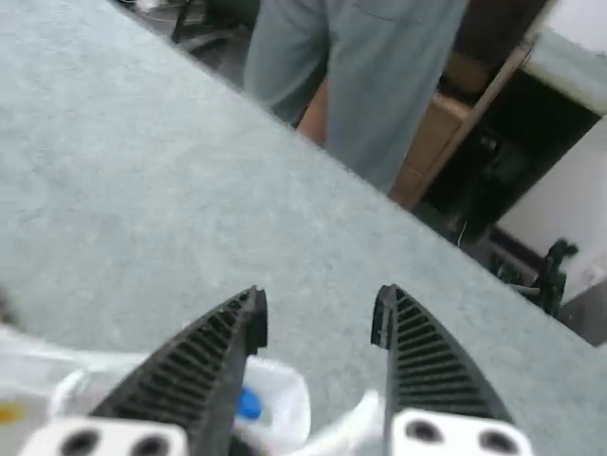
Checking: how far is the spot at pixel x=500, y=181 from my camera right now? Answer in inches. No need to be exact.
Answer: Around 55 in.
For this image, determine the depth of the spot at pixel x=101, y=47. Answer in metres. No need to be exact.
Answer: Depth: 0.52 m.
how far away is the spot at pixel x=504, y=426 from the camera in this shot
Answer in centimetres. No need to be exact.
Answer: The depth is 8 cm.
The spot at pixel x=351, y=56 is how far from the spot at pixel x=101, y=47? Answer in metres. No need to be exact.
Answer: I get 0.38 m.
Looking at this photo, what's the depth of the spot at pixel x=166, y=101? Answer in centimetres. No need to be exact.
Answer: Estimated at 50 cm.
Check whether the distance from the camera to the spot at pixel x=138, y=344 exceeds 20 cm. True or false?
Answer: true
